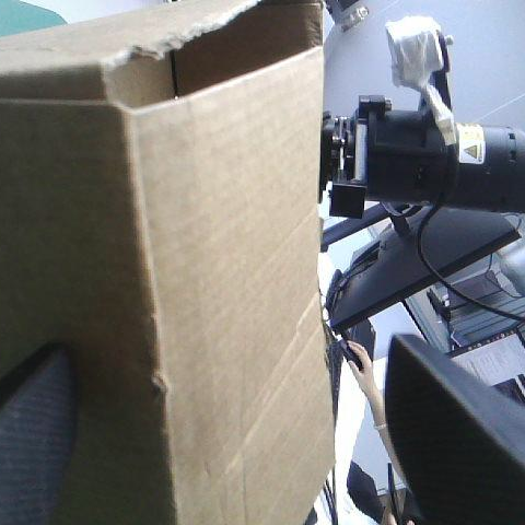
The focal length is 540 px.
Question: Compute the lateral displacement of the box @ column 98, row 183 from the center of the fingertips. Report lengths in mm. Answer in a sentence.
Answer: Measured sideways from the fingers, the position of the box is 24 millimetres left.

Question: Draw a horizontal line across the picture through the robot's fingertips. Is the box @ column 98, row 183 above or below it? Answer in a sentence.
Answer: The box @ column 98, row 183 appears above the robot's fingertips in the picture.

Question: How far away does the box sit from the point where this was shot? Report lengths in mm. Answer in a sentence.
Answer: The picture puts the box at a depth of 98 millimetres.

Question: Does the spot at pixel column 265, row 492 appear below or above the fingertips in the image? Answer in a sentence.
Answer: In the image, the spot at pixel column 265, row 492 is below the fingertips.

